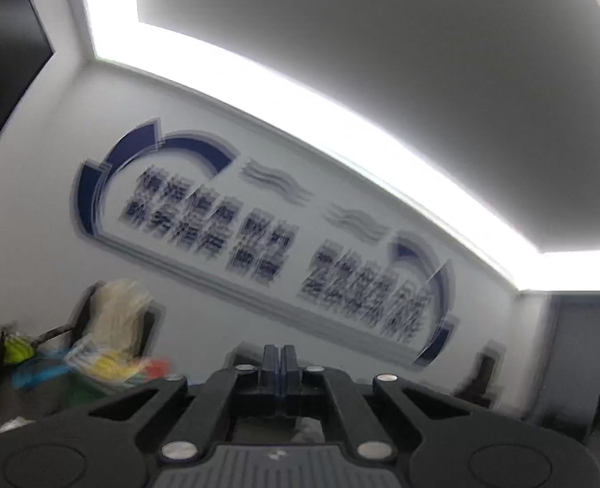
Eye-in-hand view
Input: Distance of the surface at x=337, y=51 from the lens?
Output: 6.9 feet
Input: Figure out whether the surface at x=68, y=149 or the surface at x=278, y=401 is nearer the camera.
Output: The surface at x=278, y=401
Input: How far from the camera would you say the surface at x=233, y=191 is?
Output: 8.9 feet
Input: Give the range difference of the surface at x=289, y=191 relative to the surface at x=485, y=424.
Output: 9.3 feet
Input: Along the viewing direction, how far away is the surface at x=62, y=230?
Output: 7.1 feet
